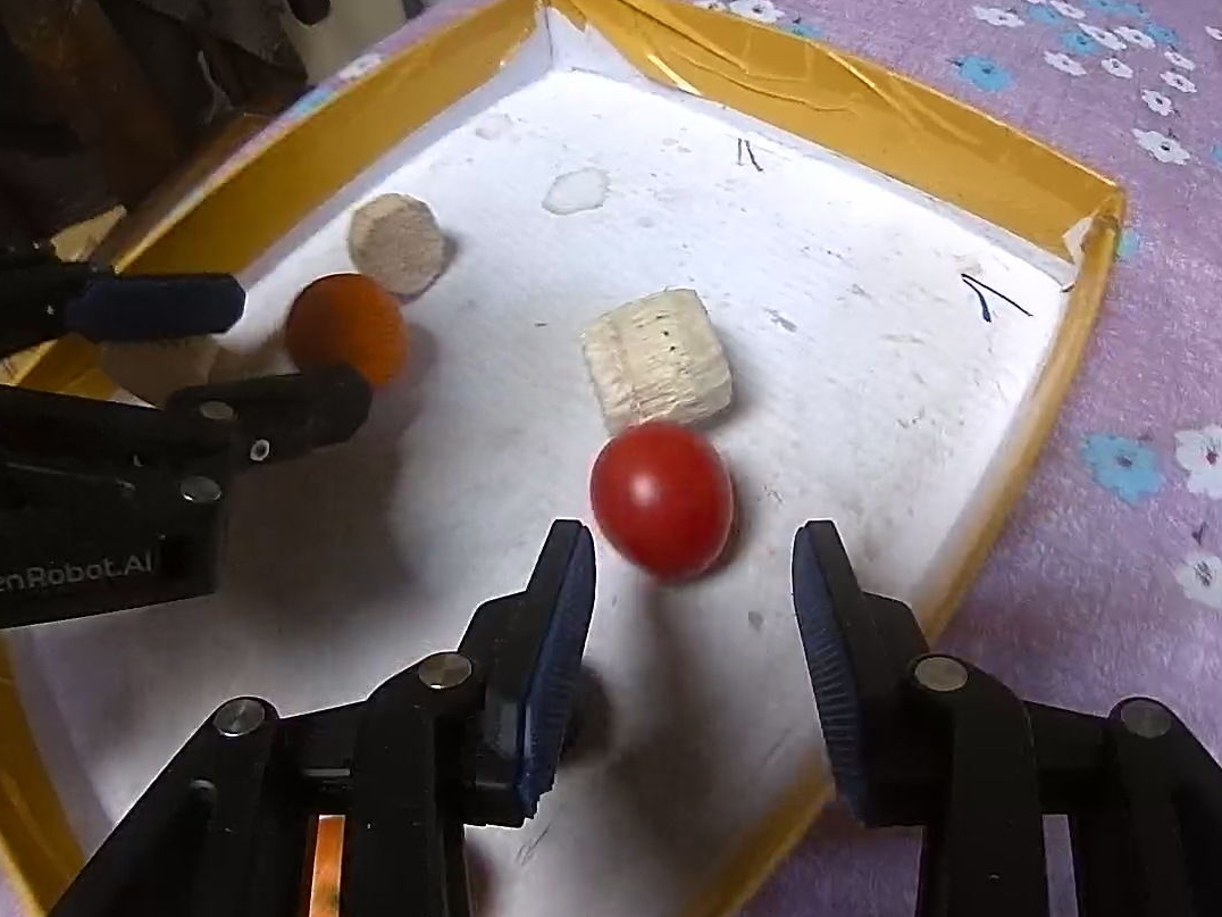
Using top-left origin pixel coordinates, which of the smooth red tomato at pixel [659, 475] or the orange at pixel [343, 322] has the minimum vertical coordinate? Answer: the orange
Taking image rows numbered from the top, is the row of the smooth red tomato at pixel [659, 475] minus the row of the orange at pixel [343, 322] negative or positive? Answer: positive
If your gaze crosses the photo side to side and lands on the smooth red tomato at pixel [659, 475] later than the orange at pixel [343, 322], which edge is it heading toward, left or right? Answer: right
Which direction should a lid resting on the orange at pixel [343, 322] be shifted in the image to cover the smooth red tomato at pixel [659, 475] instead, right or left? Answer: right
